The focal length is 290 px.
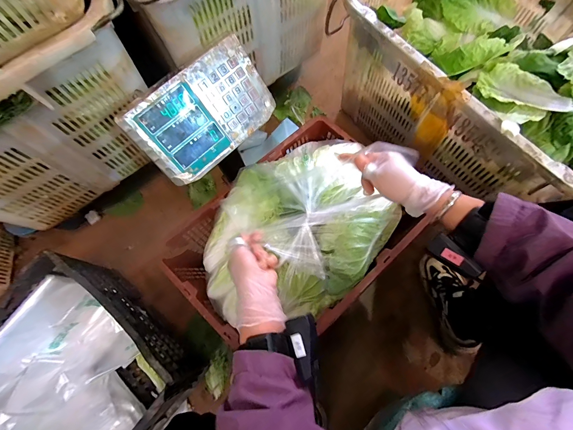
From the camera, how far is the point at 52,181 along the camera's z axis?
0.591 metres

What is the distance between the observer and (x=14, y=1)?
1.155 feet

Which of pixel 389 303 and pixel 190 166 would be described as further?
pixel 389 303

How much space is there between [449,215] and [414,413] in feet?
0.872

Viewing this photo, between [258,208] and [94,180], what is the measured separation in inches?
16.42

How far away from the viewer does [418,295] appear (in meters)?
0.782

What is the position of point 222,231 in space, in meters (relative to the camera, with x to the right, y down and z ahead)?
(-0.121, 0.031, 0.553)

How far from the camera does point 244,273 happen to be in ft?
1.342

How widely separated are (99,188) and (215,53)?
435mm

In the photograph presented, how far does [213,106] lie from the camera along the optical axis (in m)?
0.513

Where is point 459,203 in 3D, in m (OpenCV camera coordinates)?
(0.224, -0.015, 0.377)

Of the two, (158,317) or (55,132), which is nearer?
(55,132)

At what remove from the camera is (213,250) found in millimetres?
568

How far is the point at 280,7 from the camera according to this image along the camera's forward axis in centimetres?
61.6

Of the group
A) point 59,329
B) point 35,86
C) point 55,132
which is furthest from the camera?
point 59,329

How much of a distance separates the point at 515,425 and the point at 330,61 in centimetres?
99.0

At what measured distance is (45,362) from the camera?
0.685m

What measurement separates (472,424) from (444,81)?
51.4cm

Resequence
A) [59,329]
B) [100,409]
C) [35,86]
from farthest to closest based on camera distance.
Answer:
[59,329]
[100,409]
[35,86]

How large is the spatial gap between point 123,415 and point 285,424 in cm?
54.6

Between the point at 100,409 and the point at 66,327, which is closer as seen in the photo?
the point at 100,409

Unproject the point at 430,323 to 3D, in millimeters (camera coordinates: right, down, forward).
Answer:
(370, 279, 752)

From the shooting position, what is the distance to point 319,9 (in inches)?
27.80
